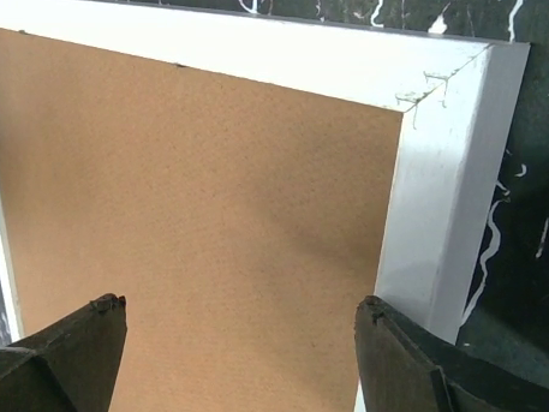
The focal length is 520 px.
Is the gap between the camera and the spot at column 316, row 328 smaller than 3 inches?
no
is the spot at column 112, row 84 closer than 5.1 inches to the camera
no
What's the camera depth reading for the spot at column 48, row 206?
approximately 12.2 inches
